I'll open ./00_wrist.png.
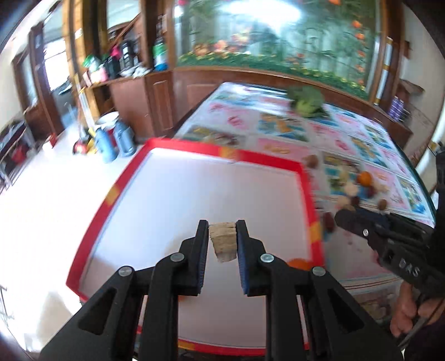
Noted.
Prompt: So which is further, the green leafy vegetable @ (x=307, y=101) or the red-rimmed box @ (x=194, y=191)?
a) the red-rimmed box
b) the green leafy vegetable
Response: b) the green leafy vegetable

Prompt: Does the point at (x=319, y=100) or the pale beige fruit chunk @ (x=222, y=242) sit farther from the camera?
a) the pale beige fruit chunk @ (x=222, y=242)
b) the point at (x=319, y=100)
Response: b) the point at (x=319, y=100)

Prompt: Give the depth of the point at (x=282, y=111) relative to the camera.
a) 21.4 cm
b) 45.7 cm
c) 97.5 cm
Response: b) 45.7 cm

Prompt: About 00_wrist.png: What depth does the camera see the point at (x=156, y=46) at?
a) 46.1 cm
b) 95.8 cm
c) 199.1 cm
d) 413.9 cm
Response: b) 95.8 cm

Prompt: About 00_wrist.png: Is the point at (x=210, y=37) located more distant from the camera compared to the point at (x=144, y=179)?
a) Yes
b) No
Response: a) Yes

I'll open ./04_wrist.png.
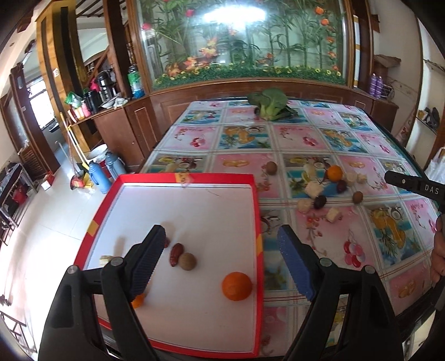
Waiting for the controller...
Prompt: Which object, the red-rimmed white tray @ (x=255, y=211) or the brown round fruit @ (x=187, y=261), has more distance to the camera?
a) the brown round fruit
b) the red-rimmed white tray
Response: b) the red-rimmed white tray

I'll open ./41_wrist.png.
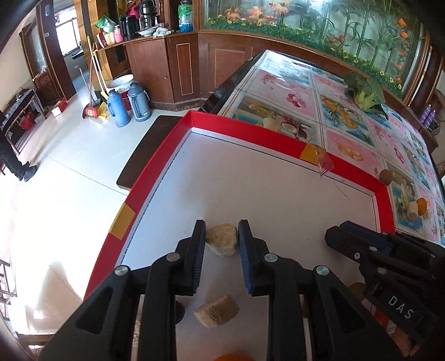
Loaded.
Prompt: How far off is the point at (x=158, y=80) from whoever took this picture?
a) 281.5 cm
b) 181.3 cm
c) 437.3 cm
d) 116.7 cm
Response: d) 116.7 cm

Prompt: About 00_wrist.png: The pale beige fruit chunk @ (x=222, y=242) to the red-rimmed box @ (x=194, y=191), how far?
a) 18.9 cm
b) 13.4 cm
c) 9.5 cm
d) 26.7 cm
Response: b) 13.4 cm

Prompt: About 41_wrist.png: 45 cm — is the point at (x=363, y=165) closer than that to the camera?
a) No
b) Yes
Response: b) Yes

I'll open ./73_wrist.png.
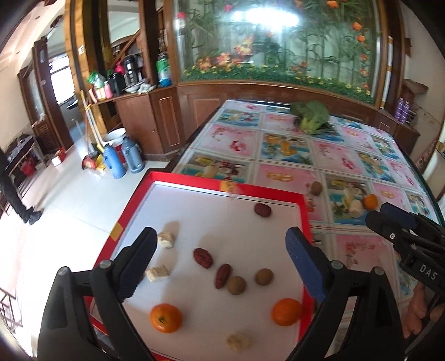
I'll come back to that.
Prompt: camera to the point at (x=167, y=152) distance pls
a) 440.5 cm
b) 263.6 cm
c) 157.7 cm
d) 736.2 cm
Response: c) 157.7 cm

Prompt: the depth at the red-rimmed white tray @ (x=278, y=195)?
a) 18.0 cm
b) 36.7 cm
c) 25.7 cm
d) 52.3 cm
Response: c) 25.7 cm

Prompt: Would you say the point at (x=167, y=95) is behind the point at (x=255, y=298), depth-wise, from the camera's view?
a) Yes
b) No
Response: a) Yes

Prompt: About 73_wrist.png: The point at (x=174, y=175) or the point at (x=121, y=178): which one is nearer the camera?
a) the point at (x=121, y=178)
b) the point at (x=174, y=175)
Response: b) the point at (x=174, y=175)

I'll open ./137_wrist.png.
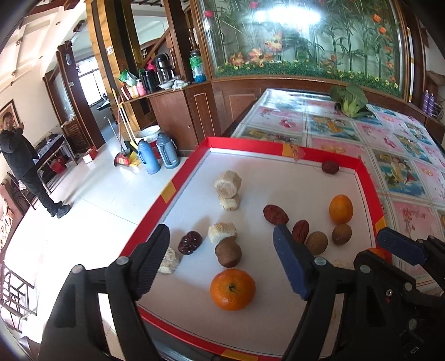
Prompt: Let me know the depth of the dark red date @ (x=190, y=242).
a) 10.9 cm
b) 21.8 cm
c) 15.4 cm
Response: c) 15.4 cm

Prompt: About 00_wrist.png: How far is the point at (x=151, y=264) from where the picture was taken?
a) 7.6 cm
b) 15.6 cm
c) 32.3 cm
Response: b) 15.6 cm

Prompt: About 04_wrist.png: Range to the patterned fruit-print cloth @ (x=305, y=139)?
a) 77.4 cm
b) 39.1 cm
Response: b) 39.1 cm

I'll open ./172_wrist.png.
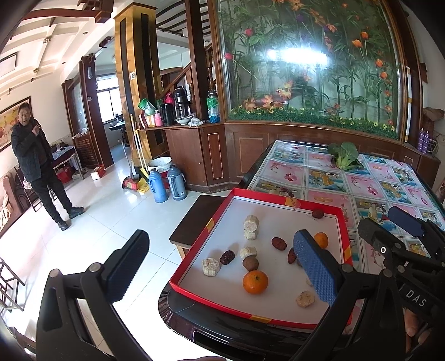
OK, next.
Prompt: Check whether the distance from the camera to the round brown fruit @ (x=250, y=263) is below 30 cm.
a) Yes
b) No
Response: a) Yes

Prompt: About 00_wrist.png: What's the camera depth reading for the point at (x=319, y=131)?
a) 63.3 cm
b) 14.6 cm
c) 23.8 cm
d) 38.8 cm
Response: d) 38.8 cm

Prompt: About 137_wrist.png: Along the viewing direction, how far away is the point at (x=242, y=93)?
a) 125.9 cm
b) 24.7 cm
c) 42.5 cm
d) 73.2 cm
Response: a) 125.9 cm

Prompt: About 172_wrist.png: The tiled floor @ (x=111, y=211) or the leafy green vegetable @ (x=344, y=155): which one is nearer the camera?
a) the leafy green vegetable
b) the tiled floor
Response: a) the leafy green vegetable

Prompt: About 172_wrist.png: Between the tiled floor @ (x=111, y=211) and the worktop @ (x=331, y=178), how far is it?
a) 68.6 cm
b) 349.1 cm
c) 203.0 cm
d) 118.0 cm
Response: c) 203.0 cm

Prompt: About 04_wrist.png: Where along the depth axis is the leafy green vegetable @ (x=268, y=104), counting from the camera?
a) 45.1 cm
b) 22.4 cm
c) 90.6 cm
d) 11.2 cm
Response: a) 45.1 cm

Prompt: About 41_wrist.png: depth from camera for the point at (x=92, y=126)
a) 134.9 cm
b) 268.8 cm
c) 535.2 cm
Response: a) 134.9 cm

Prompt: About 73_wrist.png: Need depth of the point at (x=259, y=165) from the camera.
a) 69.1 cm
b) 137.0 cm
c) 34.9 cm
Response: c) 34.9 cm

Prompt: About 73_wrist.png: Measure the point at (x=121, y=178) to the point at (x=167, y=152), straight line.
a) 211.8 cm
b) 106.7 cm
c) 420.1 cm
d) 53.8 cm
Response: d) 53.8 cm

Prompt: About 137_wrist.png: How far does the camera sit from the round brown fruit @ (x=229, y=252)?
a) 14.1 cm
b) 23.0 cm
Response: a) 14.1 cm

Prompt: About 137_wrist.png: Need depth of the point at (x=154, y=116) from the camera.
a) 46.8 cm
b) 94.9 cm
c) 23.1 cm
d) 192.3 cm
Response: d) 192.3 cm

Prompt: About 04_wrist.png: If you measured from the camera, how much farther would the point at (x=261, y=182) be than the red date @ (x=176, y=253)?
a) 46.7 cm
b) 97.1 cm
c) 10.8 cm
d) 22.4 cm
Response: c) 10.8 cm

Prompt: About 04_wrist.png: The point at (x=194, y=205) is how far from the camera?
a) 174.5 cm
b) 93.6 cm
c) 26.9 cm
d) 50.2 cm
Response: c) 26.9 cm

